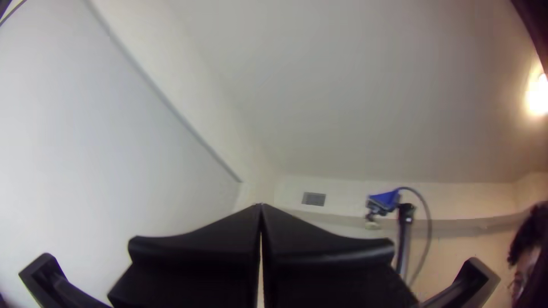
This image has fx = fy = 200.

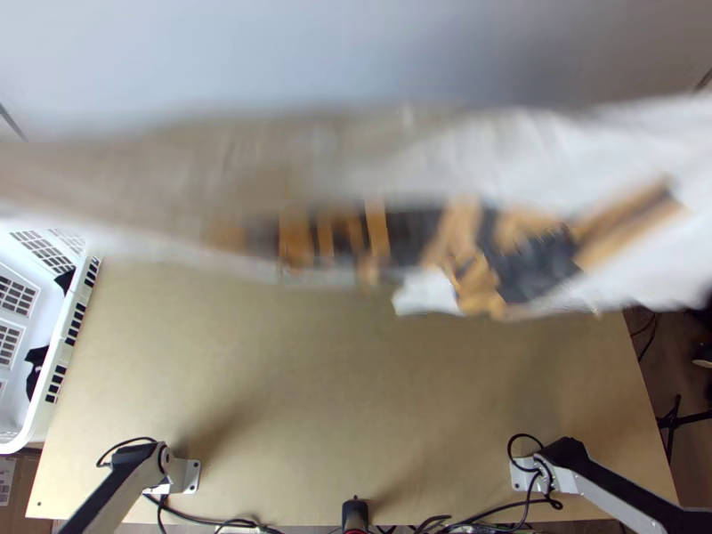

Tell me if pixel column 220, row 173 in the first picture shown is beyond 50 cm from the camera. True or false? true
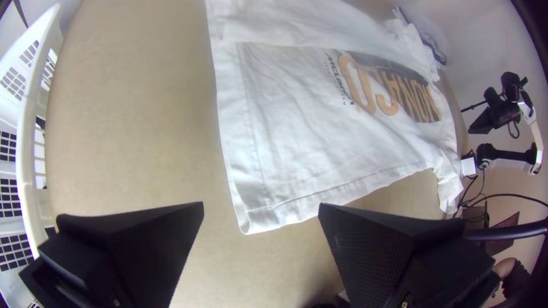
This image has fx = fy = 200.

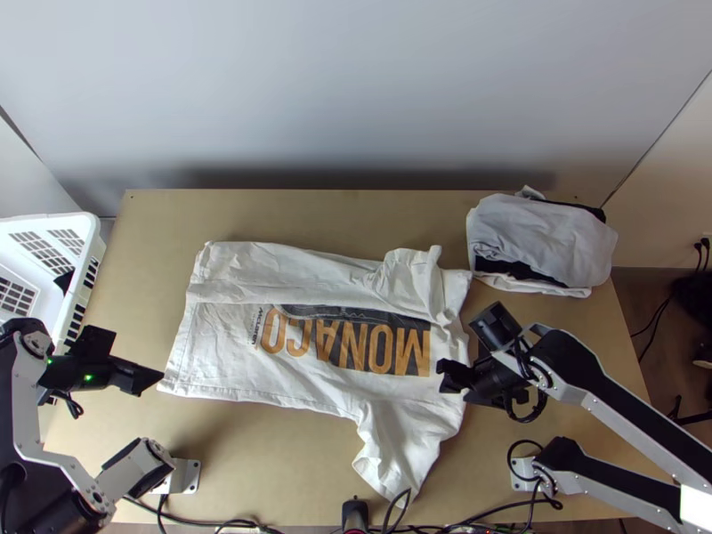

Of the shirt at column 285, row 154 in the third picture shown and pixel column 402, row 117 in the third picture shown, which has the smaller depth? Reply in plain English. In the comparison between the shirt at column 285, row 154 in the third picture shown and pixel column 402, row 117 in the third picture shown, the closer to the camera is the shirt at column 285, row 154 in the third picture shown.
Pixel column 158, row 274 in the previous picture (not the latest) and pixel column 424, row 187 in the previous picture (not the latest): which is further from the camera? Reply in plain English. Of pixel column 158, row 274 in the previous picture (not the latest) and pixel column 424, row 187 in the previous picture (not the latest), the one with the larger depth is pixel column 424, row 187 in the previous picture (not the latest).
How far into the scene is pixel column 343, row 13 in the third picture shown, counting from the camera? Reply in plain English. The estimated depth of pixel column 343, row 13 in the third picture shown from the camera is 28 cm.
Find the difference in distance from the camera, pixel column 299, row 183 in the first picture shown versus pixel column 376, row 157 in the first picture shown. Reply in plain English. Subtracting the depth of pixel column 376, row 157 in the first picture shown from that of pixel column 299, row 183 in the first picture shown gives 60 cm.
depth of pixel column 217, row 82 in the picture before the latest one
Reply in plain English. Pixel column 217, row 82 in the picture before the latest one is at a depth of 20 cm.
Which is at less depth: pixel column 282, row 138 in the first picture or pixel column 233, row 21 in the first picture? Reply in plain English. Of pixel column 282, row 138 in the first picture and pixel column 233, row 21 in the first picture, the one in front from the camera's view is pixel column 233, row 21 in the first picture.
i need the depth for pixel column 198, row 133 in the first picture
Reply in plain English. Pixel column 198, row 133 in the first picture is at a depth of 109 cm.
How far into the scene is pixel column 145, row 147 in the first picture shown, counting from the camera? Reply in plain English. Measured from the camera, pixel column 145, row 147 in the first picture shown is 80 cm away.
